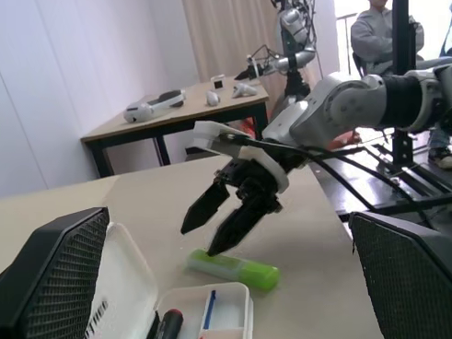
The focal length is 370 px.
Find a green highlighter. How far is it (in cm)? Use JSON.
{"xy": [257, 275], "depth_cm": 32.7}
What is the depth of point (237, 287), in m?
0.324
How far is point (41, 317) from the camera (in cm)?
6.4
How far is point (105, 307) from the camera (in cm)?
25.9
